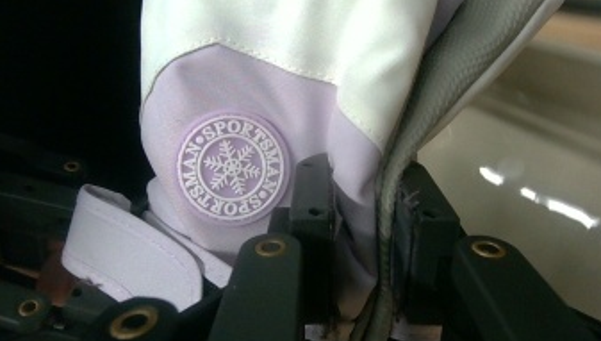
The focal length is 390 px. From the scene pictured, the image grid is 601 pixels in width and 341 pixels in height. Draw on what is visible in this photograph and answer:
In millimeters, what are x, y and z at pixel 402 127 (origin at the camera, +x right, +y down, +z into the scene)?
(25, -10, 93)

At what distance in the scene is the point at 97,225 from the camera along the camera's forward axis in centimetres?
12.6

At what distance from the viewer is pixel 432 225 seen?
75mm

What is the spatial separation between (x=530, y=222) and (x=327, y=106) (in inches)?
6.75

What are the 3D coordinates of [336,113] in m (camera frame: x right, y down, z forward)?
(0.009, -0.014, 0.094)

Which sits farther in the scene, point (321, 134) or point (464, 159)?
point (464, 159)

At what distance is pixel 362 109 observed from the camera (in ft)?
0.29

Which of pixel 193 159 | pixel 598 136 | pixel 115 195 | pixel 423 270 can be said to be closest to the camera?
pixel 423 270

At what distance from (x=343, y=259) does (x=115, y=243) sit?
7.5 centimetres

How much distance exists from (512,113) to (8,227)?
269 millimetres

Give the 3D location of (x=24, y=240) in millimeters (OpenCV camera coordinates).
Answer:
(-101, 25, 145)

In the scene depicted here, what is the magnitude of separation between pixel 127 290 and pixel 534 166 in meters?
0.22

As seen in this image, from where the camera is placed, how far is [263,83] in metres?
0.10

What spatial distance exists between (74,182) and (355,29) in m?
0.12

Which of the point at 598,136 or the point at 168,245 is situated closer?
the point at 168,245

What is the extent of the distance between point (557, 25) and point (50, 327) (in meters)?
0.25

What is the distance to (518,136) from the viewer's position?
23.6 centimetres

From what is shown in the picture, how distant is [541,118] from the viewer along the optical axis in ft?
0.76

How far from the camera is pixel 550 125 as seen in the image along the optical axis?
22.8cm

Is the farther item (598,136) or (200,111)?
(598,136)

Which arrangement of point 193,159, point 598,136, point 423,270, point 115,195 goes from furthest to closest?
1. point 598,136
2. point 115,195
3. point 193,159
4. point 423,270

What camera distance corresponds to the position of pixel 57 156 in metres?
0.16

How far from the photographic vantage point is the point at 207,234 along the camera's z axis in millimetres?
105
